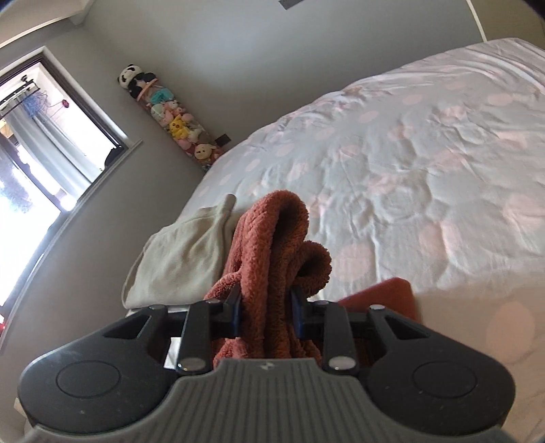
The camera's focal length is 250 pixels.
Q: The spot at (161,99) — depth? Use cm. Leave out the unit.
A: 178.9
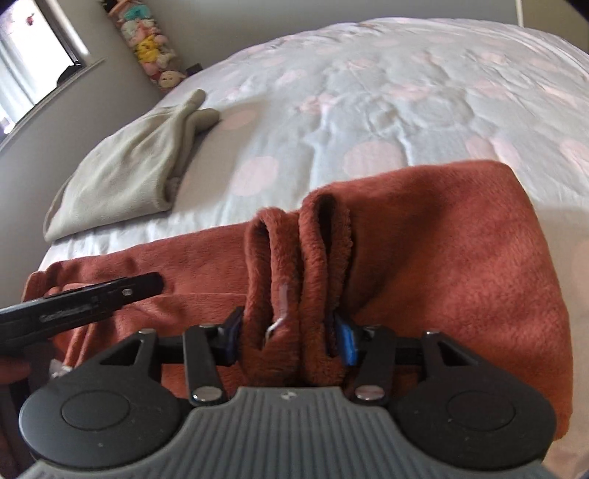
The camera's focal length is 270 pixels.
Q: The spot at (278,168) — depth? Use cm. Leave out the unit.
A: 33.8
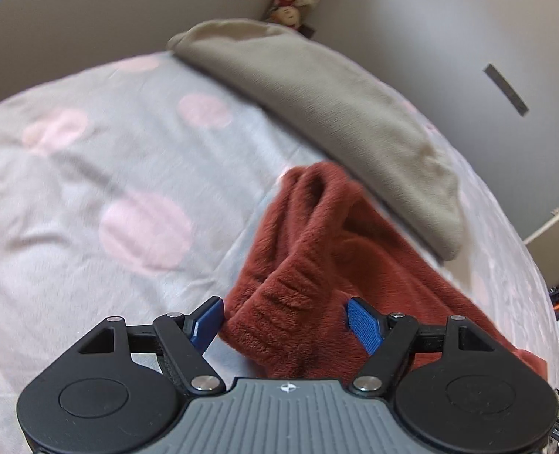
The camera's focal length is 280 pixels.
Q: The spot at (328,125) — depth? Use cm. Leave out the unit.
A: 32.9
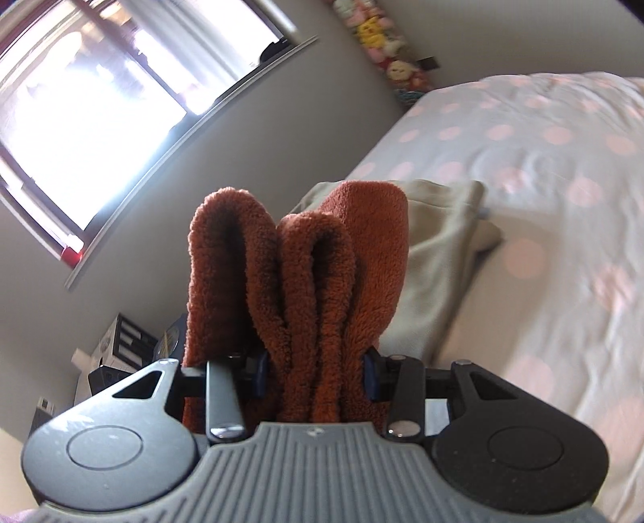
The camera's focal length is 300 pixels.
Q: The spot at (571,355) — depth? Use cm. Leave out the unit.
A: 25.3
